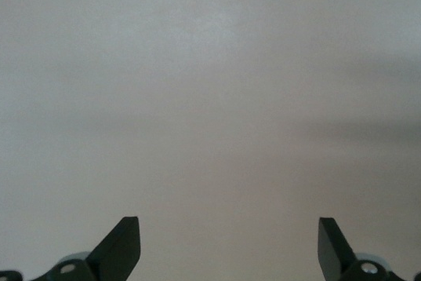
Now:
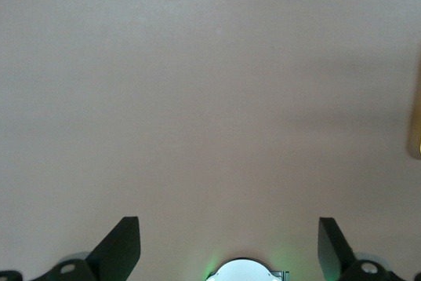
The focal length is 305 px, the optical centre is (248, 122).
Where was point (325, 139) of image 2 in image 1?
[337, 218]
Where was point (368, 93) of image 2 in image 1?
[390, 170]
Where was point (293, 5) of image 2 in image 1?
[305, 66]
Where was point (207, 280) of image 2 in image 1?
out of view
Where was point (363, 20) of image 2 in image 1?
[388, 88]
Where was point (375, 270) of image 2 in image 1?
on the gripper
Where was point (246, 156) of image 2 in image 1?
[245, 228]
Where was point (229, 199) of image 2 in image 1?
[224, 272]
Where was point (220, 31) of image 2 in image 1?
[222, 91]
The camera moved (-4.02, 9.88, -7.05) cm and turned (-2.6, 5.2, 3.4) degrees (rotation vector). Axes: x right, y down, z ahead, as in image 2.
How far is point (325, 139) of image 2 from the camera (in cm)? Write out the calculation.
Same point in image 1: (337, 218)
Lens distortion: small
Corrected for the turn = (337, 218) rotated by (2.6, -5.2, -3.4) degrees = (312, 197)
Disparity in y = 197 - 139 = 58 px
Pixels from centre = 197 - 122 = 75 px
Depth = (focal length * move down - pixels from centre * move ahead) / disparity = (305 * 9.88 - 75 * (-7.05)) / 58 = (3013.4 - (-528.75)) / 58 = 3542.15 / 58 = 61.1 cm
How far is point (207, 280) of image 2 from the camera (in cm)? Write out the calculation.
Same point in image 1: out of view, so can't triangulate
Depth by eye ~ 71.9 cm
